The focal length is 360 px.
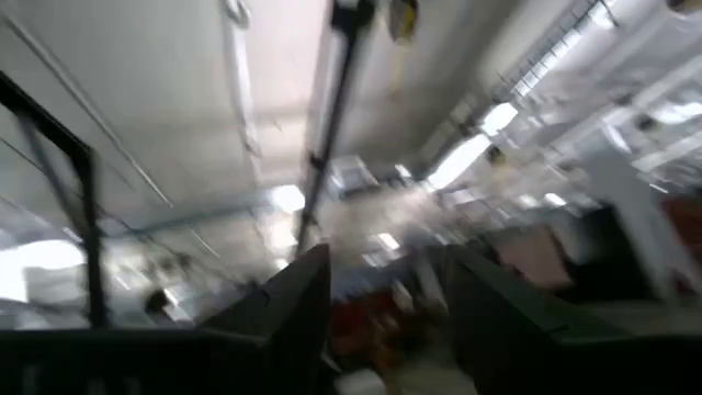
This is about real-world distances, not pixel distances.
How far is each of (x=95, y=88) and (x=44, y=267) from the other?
2.086 meters

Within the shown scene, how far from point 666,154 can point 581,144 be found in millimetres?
685

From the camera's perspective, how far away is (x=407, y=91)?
254.4 centimetres

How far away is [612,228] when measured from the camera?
3.177m

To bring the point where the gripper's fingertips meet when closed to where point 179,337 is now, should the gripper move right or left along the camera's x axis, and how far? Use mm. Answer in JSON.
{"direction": "left", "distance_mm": 28}

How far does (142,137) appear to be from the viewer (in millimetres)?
2375

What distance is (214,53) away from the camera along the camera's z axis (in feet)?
6.318

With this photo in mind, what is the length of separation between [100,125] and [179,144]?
0.485 m

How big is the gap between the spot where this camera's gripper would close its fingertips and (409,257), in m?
4.463

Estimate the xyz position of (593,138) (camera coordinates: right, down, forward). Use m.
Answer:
(2.262, -0.566, 3.302)

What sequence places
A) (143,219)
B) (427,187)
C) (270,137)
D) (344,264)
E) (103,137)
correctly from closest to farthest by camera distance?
(103,137), (270,137), (143,219), (427,187), (344,264)

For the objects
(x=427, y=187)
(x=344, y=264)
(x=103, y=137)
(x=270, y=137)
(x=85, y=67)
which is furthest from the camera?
(x=344, y=264)

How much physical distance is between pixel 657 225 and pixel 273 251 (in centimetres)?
376.7

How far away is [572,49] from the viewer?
7.598 feet

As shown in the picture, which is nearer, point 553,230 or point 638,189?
point 638,189

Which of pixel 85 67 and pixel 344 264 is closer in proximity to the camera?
pixel 85 67

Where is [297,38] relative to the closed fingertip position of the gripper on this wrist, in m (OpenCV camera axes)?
(-0.319, -0.913, 1.865)

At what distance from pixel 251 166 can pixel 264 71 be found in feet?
3.418

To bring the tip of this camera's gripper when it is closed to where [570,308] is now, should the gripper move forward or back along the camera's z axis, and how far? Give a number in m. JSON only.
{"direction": "back", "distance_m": 0.043}

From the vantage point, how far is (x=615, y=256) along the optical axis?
121.41 inches

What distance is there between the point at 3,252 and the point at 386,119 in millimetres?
3237

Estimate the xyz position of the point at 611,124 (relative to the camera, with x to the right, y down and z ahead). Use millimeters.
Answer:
(2195, -634, 2984)

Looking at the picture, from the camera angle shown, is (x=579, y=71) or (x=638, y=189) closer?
(x=579, y=71)

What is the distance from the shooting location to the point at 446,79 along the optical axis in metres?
2.534

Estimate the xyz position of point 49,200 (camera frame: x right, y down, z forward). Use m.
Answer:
(-2.265, 0.008, 2.622)

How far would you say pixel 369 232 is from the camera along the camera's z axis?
14.097ft

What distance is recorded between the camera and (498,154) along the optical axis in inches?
133.61
